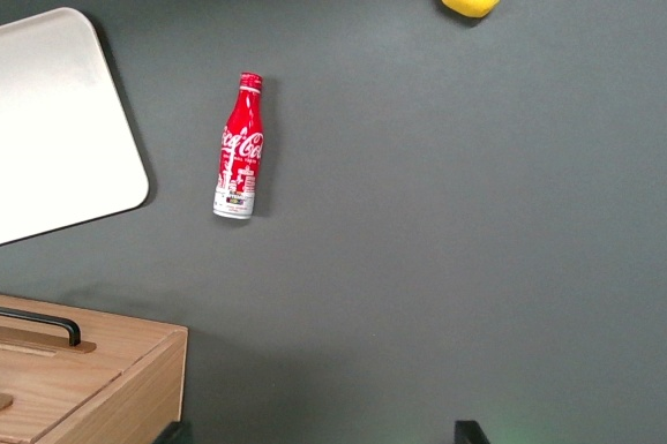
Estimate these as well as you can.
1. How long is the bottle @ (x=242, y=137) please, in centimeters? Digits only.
18.8
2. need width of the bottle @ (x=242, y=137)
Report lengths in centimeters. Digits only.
5.1
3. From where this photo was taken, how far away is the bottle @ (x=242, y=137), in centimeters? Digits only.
57.8
